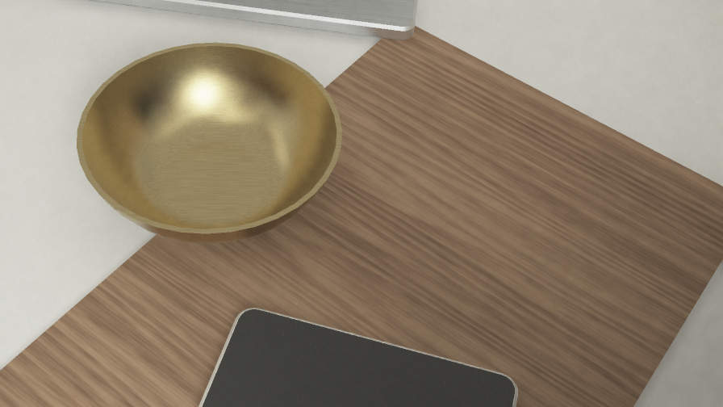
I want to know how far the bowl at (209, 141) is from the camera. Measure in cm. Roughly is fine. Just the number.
57

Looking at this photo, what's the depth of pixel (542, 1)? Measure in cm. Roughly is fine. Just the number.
70

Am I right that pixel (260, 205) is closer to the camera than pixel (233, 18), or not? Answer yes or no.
yes

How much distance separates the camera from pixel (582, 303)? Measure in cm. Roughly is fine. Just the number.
52

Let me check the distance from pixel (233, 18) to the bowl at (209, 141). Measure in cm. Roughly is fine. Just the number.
12

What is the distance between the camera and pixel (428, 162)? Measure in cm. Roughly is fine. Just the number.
58

